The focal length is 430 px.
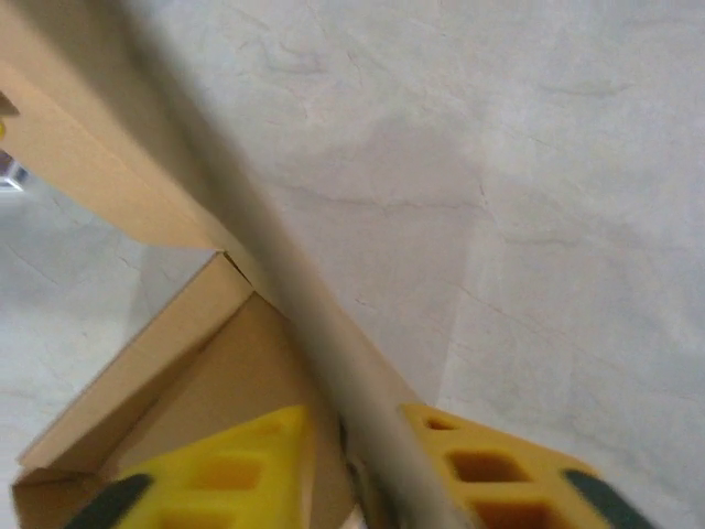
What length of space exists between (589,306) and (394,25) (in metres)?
0.303

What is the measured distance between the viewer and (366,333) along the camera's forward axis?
27.1 centimetres

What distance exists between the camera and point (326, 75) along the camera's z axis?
38.6cm

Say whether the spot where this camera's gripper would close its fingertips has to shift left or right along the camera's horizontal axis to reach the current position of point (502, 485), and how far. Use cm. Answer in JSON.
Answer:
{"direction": "right", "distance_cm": 2.0}

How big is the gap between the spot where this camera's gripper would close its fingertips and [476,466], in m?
0.029

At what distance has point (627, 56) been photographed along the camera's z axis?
0.327m

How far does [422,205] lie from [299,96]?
0.533 ft

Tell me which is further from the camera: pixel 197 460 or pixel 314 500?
pixel 314 500

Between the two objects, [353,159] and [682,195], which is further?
[353,159]

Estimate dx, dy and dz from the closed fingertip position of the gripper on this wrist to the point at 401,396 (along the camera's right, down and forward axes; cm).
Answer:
(2.9, 4.0, 15.5)

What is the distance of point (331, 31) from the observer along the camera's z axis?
41.4 cm

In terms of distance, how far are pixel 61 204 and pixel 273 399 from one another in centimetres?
27.9

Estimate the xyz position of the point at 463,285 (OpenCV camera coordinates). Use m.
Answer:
(0.073, 0.013, 0.272)

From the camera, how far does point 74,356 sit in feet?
1.007

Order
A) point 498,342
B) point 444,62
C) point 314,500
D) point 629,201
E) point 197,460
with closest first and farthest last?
point 197,460 → point 314,500 → point 498,342 → point 629,201 → point 444,62

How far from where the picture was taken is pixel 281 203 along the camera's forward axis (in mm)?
331

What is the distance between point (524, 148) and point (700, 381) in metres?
0.177

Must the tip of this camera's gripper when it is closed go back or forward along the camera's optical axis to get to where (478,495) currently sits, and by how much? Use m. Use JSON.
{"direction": "back", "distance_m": 0.034}

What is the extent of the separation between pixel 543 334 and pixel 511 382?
0.113 ft

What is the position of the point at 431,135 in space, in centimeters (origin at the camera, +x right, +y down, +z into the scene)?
(6.4, -10.0, 33.1)

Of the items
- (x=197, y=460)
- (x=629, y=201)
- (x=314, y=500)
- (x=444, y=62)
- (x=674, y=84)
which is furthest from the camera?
(x=444, y=62)

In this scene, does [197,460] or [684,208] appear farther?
[684,208]

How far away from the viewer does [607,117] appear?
0.306m

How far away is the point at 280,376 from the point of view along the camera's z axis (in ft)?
0.871

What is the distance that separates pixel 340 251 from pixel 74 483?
8.37 inches

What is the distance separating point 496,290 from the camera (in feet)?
0.873

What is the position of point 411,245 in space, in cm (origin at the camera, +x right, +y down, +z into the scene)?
(4.3, -1.4, 29.2)
